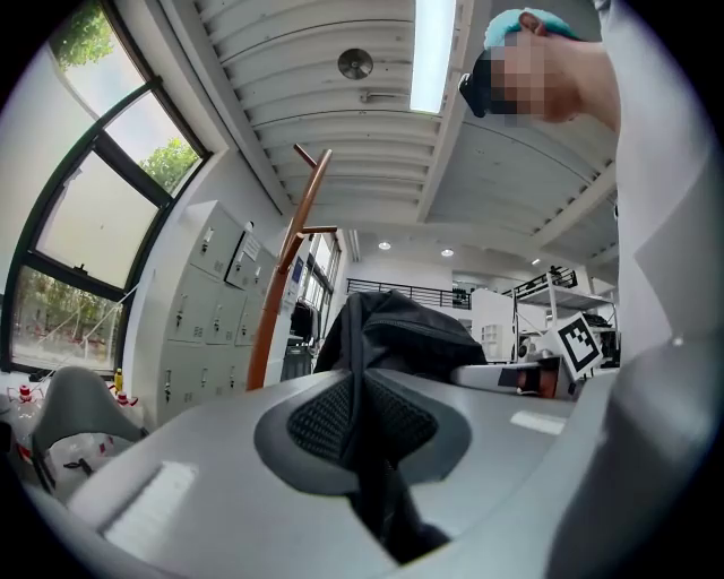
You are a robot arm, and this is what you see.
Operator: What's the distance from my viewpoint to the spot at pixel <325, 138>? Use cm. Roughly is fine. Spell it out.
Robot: One hundred thirty-four centimetres.
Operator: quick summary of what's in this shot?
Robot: A fisheye indoor view with a black bag in front of the gripper, pale lockers and big windows on the left, and a person in light clothing on the right.
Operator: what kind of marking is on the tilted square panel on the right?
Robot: It has a black and white blocky pattern, like a fiducial marker.
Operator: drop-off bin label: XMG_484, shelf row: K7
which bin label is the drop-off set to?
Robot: The drop-off bin label is XMG_484.
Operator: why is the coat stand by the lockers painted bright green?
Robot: It isn't green, the stand is a reddish-brown wood colour.
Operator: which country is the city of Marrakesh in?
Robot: Morocco
